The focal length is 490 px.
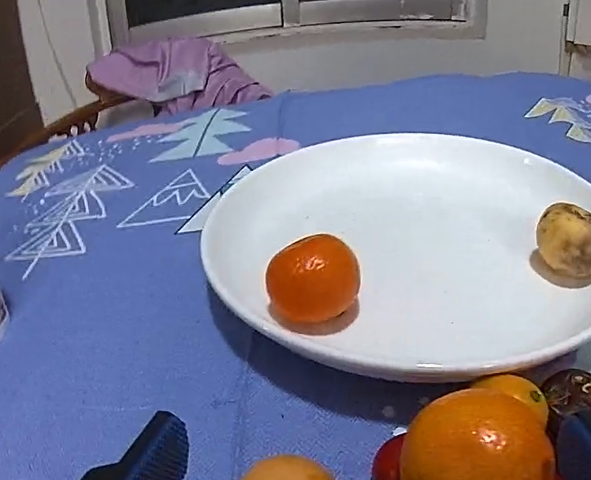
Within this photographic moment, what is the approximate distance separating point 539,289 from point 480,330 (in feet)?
0.171

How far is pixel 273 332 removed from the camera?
0.649ft

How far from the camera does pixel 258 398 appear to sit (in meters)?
0.215

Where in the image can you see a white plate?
(418, 354)

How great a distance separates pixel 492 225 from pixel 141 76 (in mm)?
993

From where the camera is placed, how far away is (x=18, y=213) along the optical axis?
0.430m

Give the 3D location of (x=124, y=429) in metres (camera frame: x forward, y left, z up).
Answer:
(0.208, 0.084, -0.086)

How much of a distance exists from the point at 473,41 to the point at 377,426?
1.437m

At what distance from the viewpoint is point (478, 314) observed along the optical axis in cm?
23.5

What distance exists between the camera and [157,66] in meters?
1.071

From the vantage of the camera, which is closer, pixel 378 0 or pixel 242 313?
pixel 242 313

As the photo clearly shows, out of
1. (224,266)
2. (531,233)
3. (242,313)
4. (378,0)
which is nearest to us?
(242,313)

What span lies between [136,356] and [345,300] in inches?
4.64

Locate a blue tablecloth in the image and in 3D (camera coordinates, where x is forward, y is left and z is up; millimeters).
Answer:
(127,366), at (244, 92, -65)

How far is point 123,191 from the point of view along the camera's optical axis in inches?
17.10

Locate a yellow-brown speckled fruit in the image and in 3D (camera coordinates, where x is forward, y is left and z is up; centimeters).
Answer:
(574,241), at (22.6, -14.6, 0.2)

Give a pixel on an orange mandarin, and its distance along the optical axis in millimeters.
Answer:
(313, 277), 218 millimeters

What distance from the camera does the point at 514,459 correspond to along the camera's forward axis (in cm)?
11.0

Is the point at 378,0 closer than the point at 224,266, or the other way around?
the point at 224,266

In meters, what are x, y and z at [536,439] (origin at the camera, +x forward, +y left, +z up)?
(0.115, -0.066, -0.055)

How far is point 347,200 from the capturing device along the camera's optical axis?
34.9 cm
